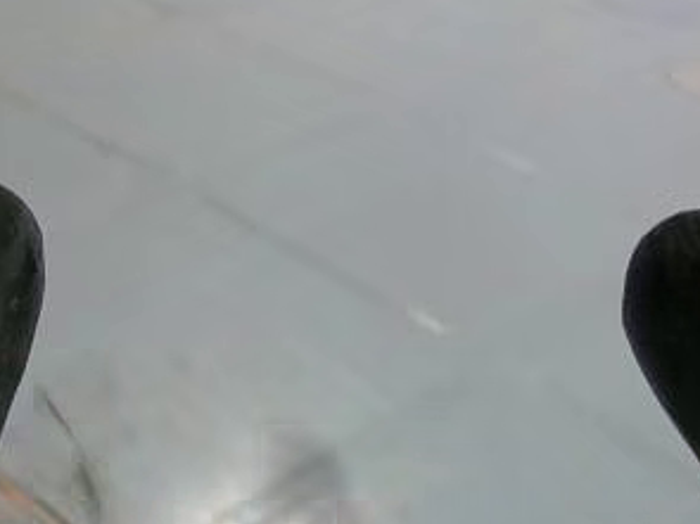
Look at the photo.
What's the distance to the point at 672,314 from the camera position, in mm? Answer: 99 mm
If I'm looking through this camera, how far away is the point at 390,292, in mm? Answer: 269 mm
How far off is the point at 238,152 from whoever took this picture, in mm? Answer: 319 mm
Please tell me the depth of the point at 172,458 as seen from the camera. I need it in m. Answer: 0.202 m
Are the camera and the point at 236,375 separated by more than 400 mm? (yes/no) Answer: no
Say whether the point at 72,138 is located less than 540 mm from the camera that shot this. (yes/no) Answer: yes
